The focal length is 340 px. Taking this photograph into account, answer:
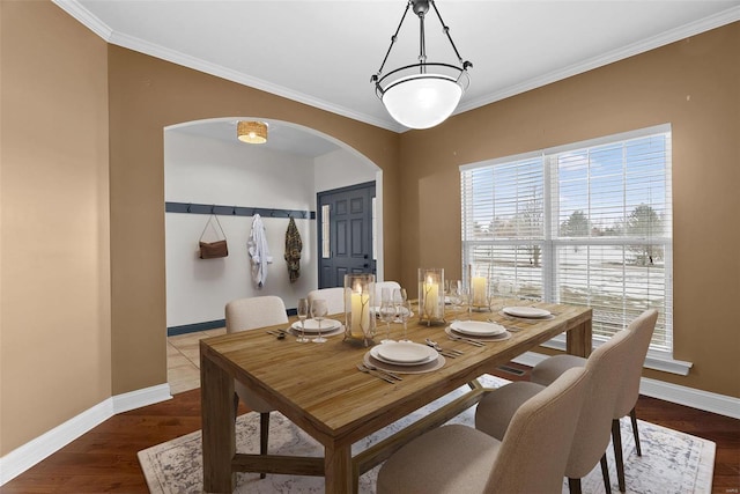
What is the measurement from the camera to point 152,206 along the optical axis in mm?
2619

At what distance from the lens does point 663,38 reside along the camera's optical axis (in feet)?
8.20

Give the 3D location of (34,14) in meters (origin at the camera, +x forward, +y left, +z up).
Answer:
(1.93, 1.88, 1.30)

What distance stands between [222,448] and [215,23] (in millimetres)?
2566

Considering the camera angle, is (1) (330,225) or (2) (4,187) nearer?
(2) (4,187)

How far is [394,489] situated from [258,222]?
14.9 feet

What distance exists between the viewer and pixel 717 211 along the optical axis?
7.64 feet

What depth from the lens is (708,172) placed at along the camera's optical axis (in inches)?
92.9

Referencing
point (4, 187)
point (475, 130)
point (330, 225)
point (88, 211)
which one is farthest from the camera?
point (330, 225)

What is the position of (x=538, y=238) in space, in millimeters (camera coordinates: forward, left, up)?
(3258, -1589, 76)

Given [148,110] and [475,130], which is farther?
[475,130]

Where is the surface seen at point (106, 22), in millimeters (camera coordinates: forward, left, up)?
(2307, 1759, 1500)

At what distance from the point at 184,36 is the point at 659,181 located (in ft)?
12.0

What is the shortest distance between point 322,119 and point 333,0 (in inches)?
61.6

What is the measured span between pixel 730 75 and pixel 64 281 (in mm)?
4467

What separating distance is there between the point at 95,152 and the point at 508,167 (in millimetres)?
3418

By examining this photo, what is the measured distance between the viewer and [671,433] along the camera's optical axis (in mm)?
2096

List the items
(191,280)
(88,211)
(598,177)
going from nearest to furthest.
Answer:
1. (88,211)
2. (598,177)
3. (191,280)

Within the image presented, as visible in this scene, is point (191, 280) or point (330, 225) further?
point (330, 225)

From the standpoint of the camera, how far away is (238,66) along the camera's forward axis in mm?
2891

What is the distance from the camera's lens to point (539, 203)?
325 cm

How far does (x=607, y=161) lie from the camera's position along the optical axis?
2830 mm

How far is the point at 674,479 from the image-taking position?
1693 mm
